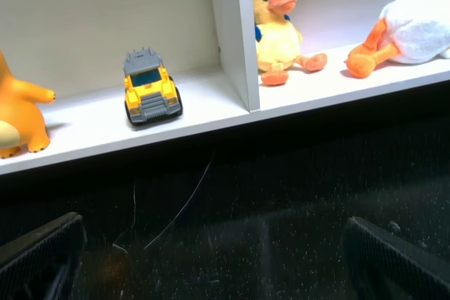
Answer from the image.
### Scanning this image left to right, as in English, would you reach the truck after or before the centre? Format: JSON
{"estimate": "before"}

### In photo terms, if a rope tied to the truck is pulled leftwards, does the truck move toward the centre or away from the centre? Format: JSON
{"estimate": "away from the centre"}

